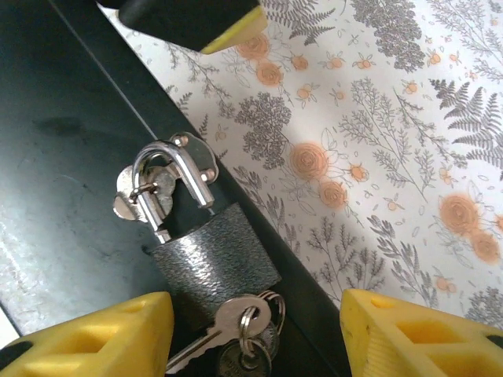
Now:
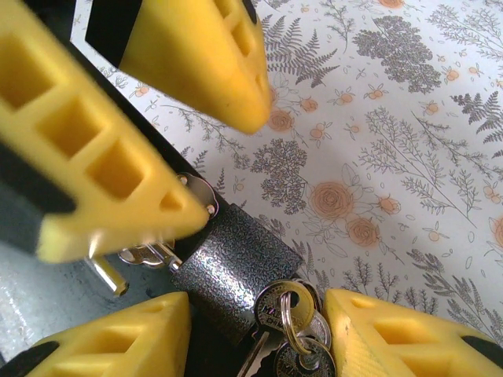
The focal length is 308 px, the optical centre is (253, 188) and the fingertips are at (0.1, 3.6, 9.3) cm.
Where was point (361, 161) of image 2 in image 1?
[341, 128]
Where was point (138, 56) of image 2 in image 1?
out of view
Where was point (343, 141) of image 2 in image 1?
[326, 106]
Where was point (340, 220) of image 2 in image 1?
[314, 181]
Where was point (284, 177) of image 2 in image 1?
[266, 132]
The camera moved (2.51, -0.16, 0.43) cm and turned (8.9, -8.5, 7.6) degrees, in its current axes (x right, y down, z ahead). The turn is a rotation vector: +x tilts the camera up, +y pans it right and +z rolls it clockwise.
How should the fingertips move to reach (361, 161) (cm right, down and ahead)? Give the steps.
In image 1: (341, 128)
Lens distortion: small
Corrected for the turn = (341, 128) rotated by (-8.9, 8.5, -7.6) degrees = (384, 160)
Parallax in x = 384 - 361 = 23 px
Pixels from centre = 384 - 253 = 131 px
Depth = (focal length × move right - pixels from centre × move ahead) / parallax = (308 × 2.51 - 131 × 0.43) / 23 = (773.08 - 56.33) / 23 = 716.75 / 23 = 31.2 cm
Right of the camera = (x - centre x) × depth / focal length = (361 - 253) × 31.2 / 308 = 10.9 cm
Down from the camera = (y - centre y) × depth / focal length = (161 - 188) × 31.2 / 308 = -2.7 cm
From the fingertips = (right, down, depth) - fingertips = (10.9, -2.7, 31.2) - (0.1, 3.6, 9.3) = (10.8, -6.3, 21.9) cm
Between the fingers? no
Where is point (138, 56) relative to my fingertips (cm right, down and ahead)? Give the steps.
In image 1: out of view, so can't triangulate
Depth ≈ 11.5 cm
Right of the camera = (x - centre x) × depth / focal length = (138 - 253) × 11.5 / 308 = -4.3 cm
Down from the camera = (y - centre y) × depth / focal length = (56 - 188) × 11.5 / 308 = -4.9 cm
From the fingertips = (right, down, depth) - fingertips = (-4.3, -4.9, 11.5) - (0.1, 3.6, 9.3) = (-4.4, -8.5, 2.2) cm
Between the fingers? no
